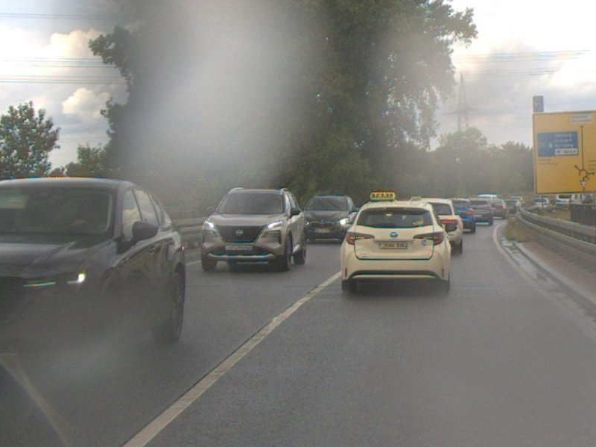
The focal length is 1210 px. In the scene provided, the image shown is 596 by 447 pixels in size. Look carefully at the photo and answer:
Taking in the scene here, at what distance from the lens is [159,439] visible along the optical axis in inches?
315

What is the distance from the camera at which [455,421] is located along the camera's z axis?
8.36m

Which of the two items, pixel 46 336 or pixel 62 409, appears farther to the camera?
pixel 46 336

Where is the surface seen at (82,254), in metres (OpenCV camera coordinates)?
(-1.84, 0.26, 10.62)

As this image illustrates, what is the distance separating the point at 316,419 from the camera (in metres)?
8.50

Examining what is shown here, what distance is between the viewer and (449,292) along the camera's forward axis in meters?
18.9

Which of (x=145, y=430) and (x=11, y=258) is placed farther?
(x=11, y=258)

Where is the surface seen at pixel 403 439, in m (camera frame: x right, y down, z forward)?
(0.67, 1.32, 7.73)

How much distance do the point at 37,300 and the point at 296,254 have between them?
53.7 feet

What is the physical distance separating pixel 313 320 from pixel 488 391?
18.8 feet

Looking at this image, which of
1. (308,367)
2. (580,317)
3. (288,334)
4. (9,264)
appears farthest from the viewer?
(580,317)

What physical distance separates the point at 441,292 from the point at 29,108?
207 ft

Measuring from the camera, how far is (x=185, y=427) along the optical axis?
8298mm

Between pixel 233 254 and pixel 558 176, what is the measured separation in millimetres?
45302

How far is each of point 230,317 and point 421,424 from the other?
7335 mm

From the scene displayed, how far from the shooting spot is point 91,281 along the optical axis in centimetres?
1051

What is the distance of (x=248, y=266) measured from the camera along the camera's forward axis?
27.0 meters

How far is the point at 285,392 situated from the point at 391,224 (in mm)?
9021

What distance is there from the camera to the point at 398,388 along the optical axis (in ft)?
32.5

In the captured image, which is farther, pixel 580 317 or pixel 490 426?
pixel 580 317

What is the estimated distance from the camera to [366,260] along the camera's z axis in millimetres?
18480

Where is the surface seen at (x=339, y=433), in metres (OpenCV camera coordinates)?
(0.28, 1.32, 8.03)

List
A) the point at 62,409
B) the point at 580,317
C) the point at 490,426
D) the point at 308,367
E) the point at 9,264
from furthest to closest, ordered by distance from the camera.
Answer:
the point at 580,317
the point at 308,367
the point at 9,264
the point at 62,409
the point at 490,426
